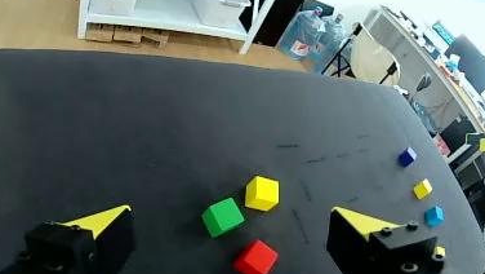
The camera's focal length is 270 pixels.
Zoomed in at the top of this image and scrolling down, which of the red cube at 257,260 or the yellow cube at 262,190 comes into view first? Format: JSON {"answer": "the yellow cube"}
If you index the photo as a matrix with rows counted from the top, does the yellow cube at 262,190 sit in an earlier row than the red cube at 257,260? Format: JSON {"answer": "yes"}
